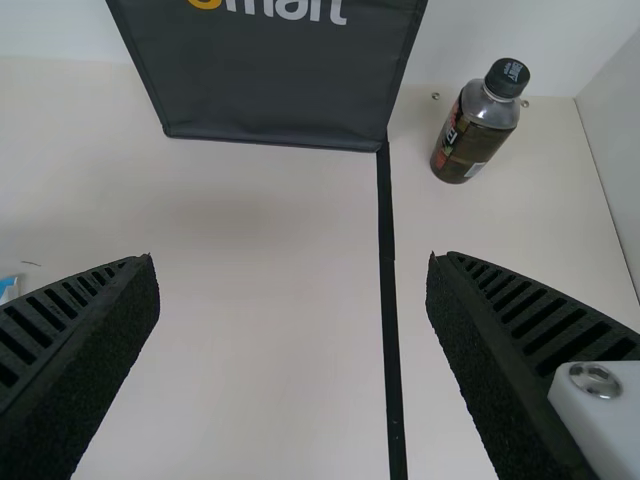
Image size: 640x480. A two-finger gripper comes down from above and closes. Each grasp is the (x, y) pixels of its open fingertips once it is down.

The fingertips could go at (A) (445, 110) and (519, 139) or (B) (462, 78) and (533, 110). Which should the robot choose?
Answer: B

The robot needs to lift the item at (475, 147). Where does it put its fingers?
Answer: [[466, 79], [528, 111]]

